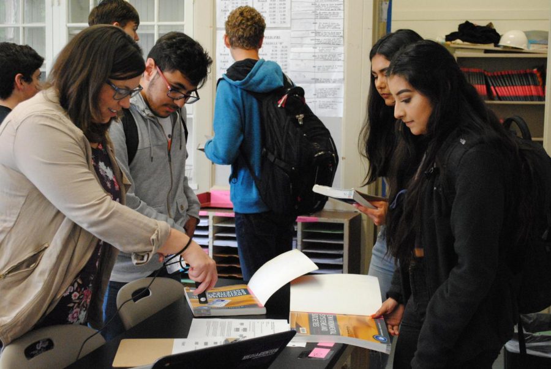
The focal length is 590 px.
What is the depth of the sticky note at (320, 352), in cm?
138.3
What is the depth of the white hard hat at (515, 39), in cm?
515.2
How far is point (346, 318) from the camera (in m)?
1.65
